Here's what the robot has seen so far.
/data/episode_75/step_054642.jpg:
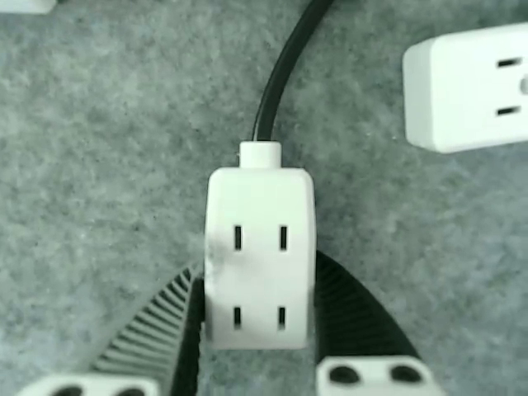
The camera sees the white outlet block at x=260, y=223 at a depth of 96 millimeters.
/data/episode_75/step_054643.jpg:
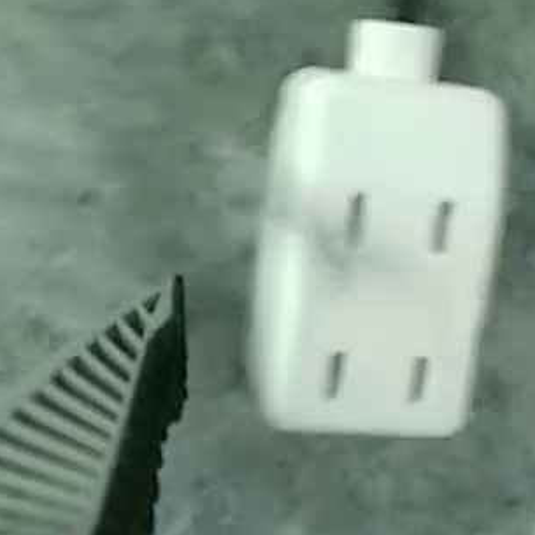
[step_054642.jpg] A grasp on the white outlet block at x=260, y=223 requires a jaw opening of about 29 millimeters.
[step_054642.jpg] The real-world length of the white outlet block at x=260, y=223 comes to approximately 55 millimeters.
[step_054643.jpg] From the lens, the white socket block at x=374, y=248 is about 110 millimeters away.
